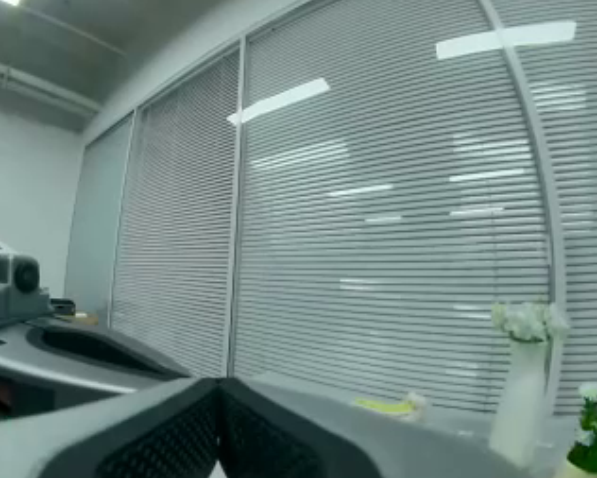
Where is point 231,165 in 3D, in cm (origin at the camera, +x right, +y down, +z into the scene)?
(-31.5, -36.0, 133.1)

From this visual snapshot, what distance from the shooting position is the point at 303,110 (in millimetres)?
1181

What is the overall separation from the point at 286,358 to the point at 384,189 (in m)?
0.70

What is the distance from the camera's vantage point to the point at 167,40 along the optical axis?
188.5 cm

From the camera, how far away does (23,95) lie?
1969mm

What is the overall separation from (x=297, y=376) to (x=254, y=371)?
0.657ft

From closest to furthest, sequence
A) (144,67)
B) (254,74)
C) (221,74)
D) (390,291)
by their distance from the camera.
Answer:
(390,291), (254,74), (221,74), (144,67)

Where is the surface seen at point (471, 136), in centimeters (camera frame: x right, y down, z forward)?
(56.3, -31.6, 86.3)

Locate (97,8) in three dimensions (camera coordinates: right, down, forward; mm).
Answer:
(-1691, -2152, 1735)

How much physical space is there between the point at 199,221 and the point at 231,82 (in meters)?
0.81

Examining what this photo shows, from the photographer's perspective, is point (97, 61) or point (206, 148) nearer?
point (206, 148)

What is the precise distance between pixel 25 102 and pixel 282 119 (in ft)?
10.02

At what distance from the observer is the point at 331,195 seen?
3.497ft

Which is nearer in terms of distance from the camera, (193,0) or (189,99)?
(189,99)

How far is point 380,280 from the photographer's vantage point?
3.083ft

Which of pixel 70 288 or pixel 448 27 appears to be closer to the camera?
pixel 448 27

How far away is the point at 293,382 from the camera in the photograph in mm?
980

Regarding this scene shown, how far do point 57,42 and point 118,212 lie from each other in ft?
6.83

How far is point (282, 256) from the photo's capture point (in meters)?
1.13

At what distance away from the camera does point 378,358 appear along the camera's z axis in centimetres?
89.7

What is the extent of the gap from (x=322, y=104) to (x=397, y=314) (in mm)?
846

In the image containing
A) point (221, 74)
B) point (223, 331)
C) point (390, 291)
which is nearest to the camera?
point (390, 291)

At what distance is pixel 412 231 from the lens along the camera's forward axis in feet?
3.01
